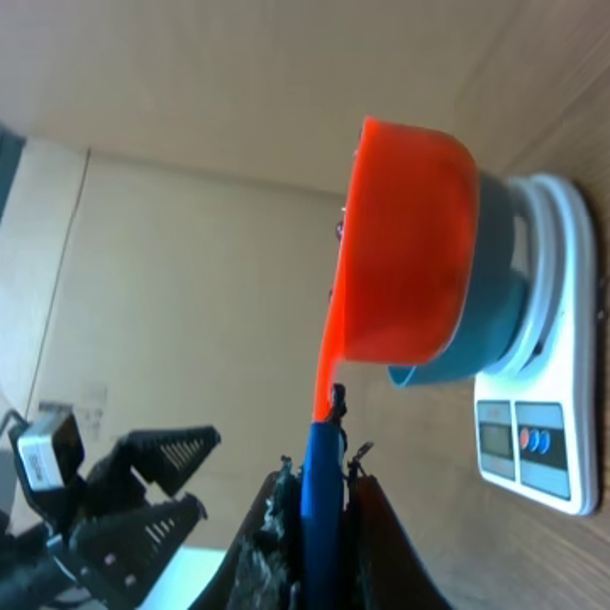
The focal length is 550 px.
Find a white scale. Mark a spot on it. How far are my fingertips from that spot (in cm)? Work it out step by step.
Where the fingertips would meet: pixel (339, 504), depth ~ 9.5 cm
White scale: pixel (532, 388), depth ~ 35.5 cm
Ahead = object depth - fingertip depth = 35.5 - 9.5 = 26.0 cm
Right of the fingertips ~ 12.4 cm
Down from the fingertips ~ 2.1 cm
Total distance = sqrt(ahead**2 + right**2 + down**2) = sqrt(26.0**2 + 12.4**2 + 2.1**2) = 28.9 cm
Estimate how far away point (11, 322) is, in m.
1.138
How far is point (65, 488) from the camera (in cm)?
38.9
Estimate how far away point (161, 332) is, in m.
1.165
